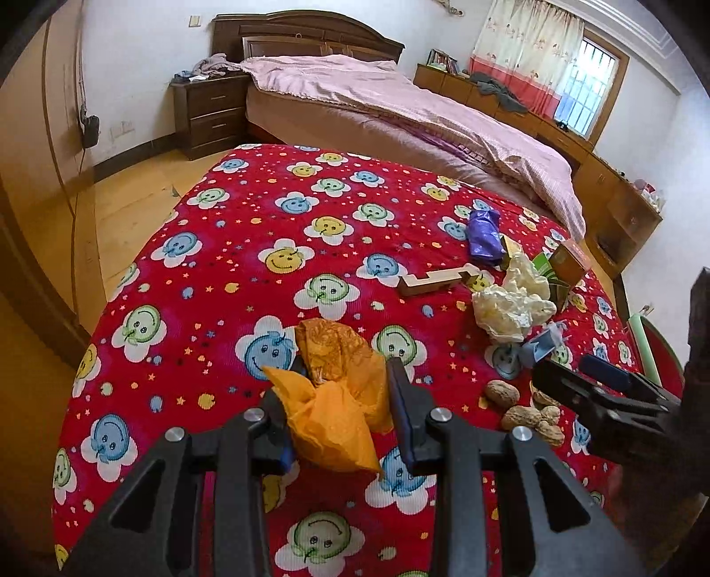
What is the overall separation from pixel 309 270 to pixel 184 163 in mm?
1688

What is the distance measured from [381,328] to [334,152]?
0.891 feet

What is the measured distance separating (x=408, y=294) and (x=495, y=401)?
3.73 inches

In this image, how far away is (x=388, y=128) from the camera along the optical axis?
90.5cm

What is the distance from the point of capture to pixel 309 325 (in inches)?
4.61

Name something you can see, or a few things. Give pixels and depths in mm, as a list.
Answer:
- bed (399, 102): 991 mm
- red smiley-flower tablecloth (266, 213): 222 mm
- crumpled orange plastic bag (337, 399): 90 mm
- nightstand (207, 110): 1171 mm

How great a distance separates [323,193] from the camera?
0.853 ft

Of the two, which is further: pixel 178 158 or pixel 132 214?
pixel 178 158

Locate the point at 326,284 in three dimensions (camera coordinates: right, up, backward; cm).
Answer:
(-1.7, 0.6, -18.1)

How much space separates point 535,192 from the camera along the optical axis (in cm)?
68.5

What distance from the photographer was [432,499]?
4.14 inches

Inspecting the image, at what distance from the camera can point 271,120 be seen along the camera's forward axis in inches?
49.22

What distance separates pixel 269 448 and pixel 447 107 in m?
1.95

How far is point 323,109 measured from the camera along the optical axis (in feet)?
3.33

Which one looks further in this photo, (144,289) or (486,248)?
(486,248)

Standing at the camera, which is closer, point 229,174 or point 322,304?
point 322,304

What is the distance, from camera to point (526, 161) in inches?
26.63

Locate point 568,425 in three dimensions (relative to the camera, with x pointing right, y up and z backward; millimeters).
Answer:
(165, -101, -140)
